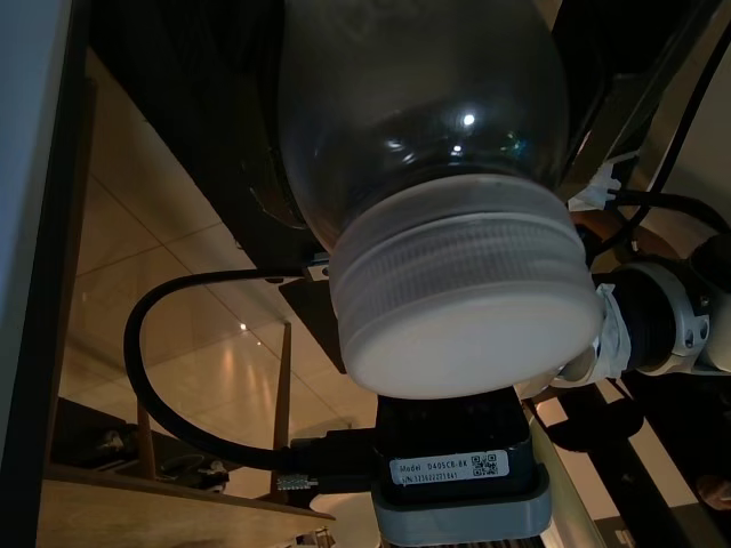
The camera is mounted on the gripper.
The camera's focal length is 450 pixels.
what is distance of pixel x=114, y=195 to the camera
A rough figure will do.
It's about 37 inches away.

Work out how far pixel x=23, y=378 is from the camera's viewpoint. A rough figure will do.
I'd estimate 10 inches.

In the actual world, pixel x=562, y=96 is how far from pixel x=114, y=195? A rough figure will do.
~41 inches

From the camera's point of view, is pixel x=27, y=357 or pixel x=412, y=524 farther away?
pixel x=27, y=357

